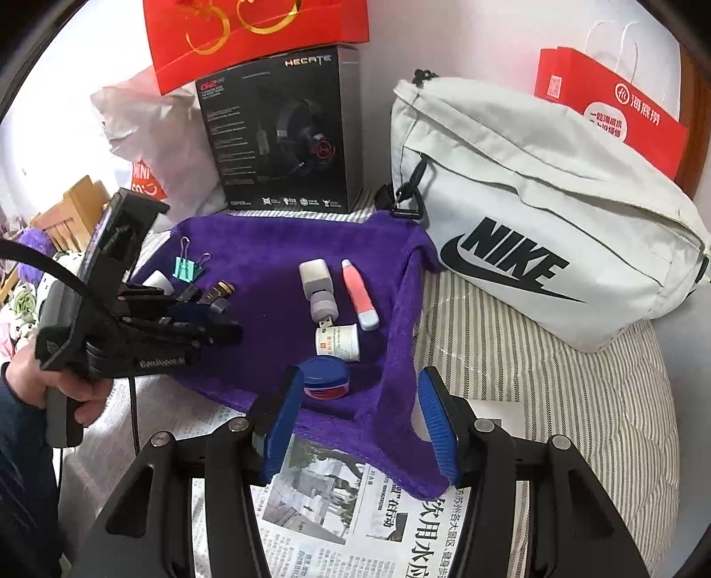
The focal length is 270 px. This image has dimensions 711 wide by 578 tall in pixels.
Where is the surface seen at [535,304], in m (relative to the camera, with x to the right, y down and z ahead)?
(0.160, 0.002, 0.215)

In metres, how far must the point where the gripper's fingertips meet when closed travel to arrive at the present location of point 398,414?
0.047

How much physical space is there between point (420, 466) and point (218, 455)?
12.2 cm

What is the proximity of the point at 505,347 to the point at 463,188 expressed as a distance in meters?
0.148

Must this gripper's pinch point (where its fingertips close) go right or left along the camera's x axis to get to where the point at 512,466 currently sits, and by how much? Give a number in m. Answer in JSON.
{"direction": "right", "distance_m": 0.040}

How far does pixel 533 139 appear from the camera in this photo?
17.8 cm

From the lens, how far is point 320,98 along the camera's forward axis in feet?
0.815

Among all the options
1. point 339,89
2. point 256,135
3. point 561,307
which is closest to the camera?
point 561,307

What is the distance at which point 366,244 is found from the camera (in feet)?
0.947

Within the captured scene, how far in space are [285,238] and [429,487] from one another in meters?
0.290

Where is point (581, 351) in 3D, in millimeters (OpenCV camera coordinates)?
(227, 51, 212)

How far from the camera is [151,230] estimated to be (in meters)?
0.384

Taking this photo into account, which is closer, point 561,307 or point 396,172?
point 561,307

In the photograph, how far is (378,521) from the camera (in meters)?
0.139

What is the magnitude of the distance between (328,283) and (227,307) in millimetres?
109

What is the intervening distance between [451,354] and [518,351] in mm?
68

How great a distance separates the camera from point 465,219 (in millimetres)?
218

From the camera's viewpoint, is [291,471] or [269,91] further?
[269,91]

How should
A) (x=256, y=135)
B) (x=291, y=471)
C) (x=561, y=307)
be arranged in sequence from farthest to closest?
(x=256, y=135) > (x=561, y=307) > (x=291, y=471)

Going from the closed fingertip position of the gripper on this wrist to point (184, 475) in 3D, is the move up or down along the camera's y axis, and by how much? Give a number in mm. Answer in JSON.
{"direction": "down", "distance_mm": 17}

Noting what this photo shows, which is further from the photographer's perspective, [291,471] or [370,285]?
[370,285]

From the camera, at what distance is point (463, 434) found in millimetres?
74

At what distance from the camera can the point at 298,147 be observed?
0.999 feet

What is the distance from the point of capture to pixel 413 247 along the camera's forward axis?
25.4cm

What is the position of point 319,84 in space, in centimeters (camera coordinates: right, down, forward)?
(-4.7, -24.7, 23.5)

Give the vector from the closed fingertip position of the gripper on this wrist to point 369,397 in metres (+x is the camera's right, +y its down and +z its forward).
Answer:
(0.005, 0.035, 0.068)

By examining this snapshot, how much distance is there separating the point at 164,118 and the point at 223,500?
17.27 inches
